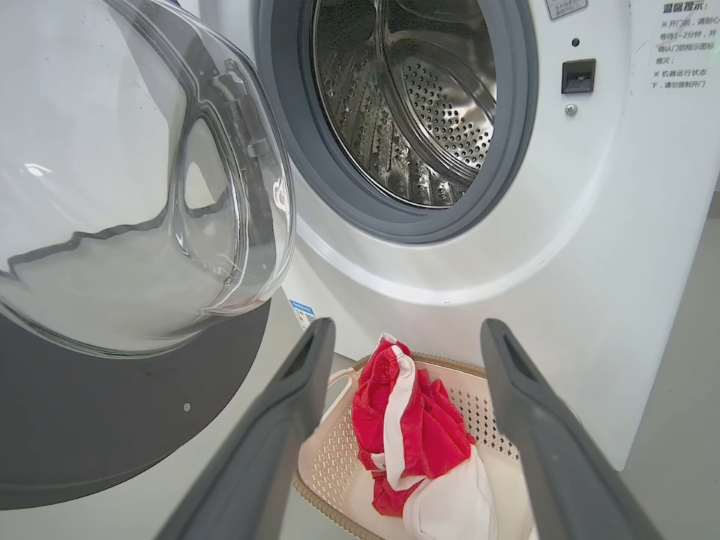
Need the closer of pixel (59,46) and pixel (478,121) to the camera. Pixel (59,46)
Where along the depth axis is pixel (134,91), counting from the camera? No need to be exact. 24 cm
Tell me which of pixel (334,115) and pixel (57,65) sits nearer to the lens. Pixel (57,65)
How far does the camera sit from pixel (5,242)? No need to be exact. 20 cm
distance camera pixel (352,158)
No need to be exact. 53 cm
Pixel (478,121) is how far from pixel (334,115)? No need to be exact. 25 cm
